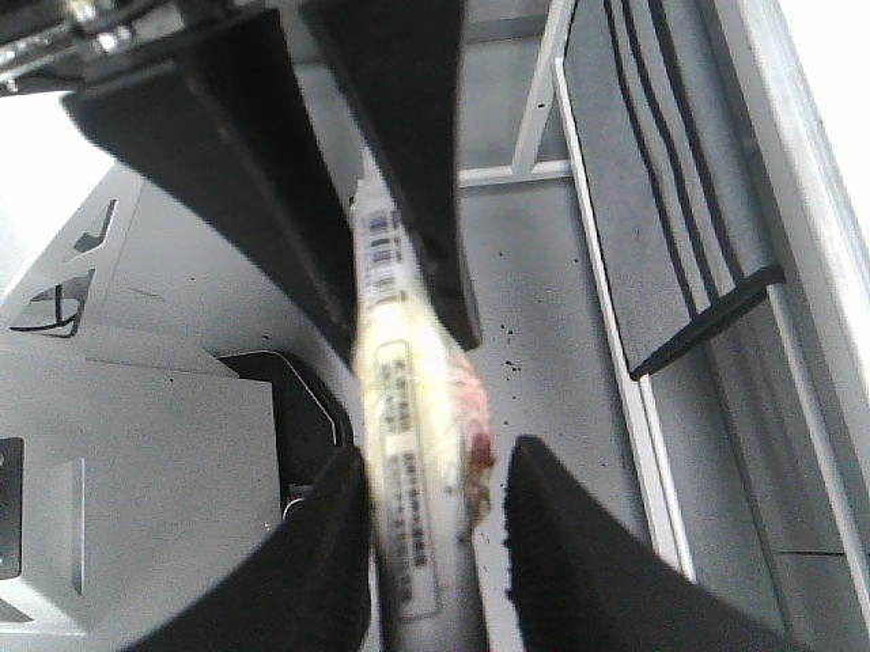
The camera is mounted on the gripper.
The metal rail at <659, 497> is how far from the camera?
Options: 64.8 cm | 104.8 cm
64.8 cm

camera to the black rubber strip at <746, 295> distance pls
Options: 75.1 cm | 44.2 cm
44.2 cm

